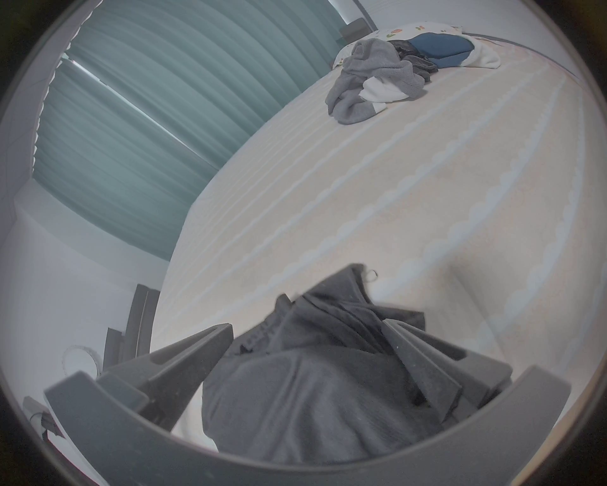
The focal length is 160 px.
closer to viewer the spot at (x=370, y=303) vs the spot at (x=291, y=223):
the spot at (x=370, y=303)
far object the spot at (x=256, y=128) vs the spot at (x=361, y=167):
the spot at (x=256, y=128)
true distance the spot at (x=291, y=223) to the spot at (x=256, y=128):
135.9 centimeters
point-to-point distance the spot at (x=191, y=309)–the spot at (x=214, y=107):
142.0 centimeters
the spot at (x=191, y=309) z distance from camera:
34.3 centimeters
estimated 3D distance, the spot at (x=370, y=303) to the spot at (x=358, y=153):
21.0 centimeters
